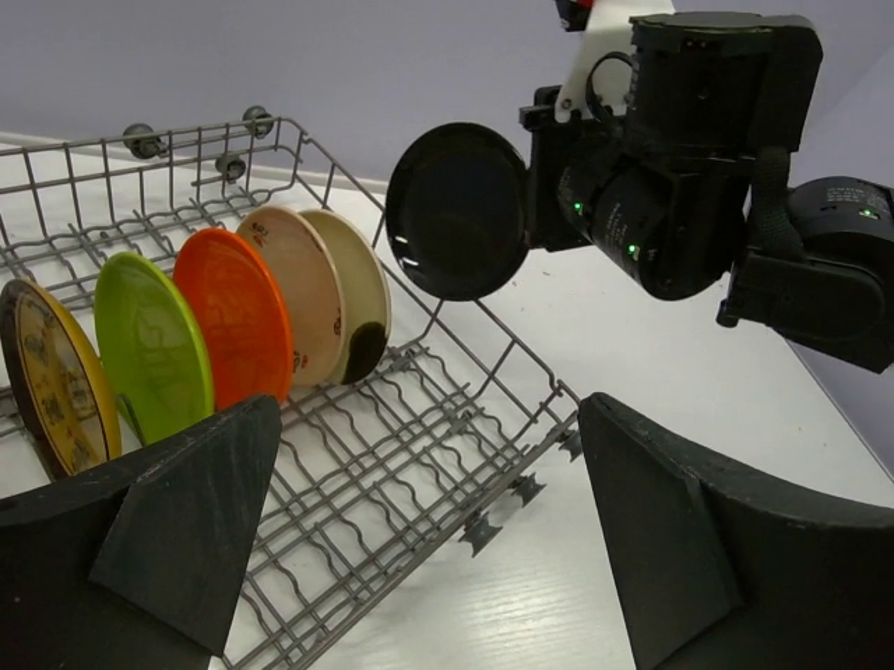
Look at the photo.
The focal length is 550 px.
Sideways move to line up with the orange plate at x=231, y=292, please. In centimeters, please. left 15.6 centimeters
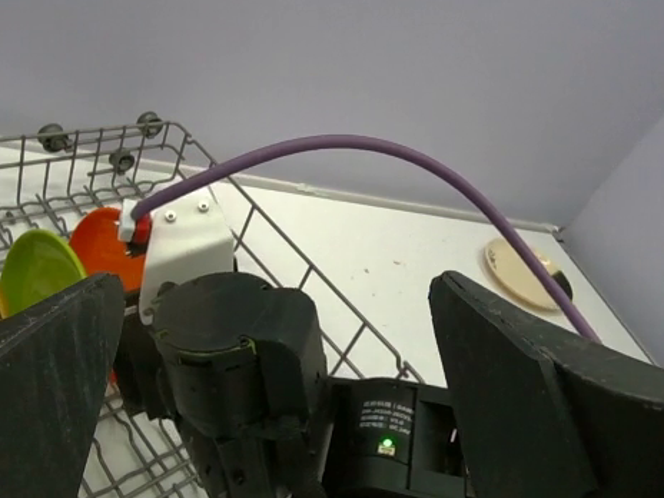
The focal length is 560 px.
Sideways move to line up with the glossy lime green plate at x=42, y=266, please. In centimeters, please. left 19.9 centimeters
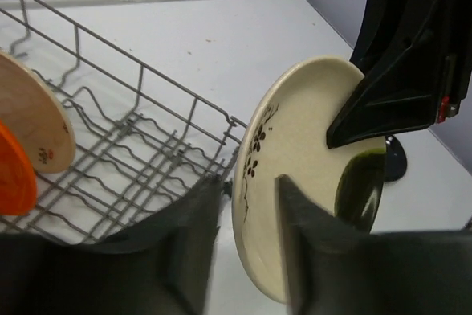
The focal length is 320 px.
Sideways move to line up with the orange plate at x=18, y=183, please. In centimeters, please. left 21.6 centimeters
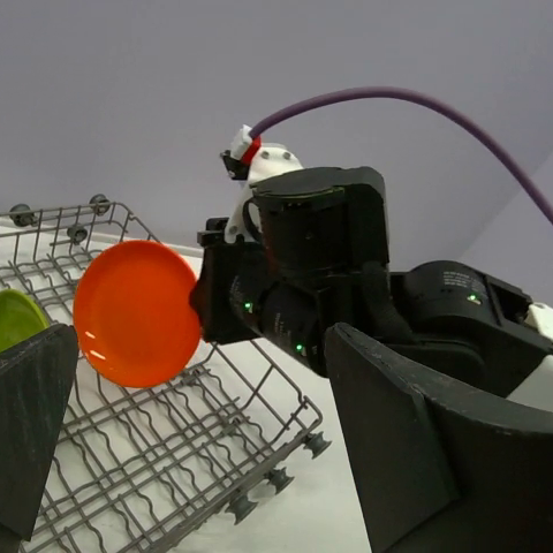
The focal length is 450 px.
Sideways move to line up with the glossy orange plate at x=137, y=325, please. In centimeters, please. left 7.8 centimeters
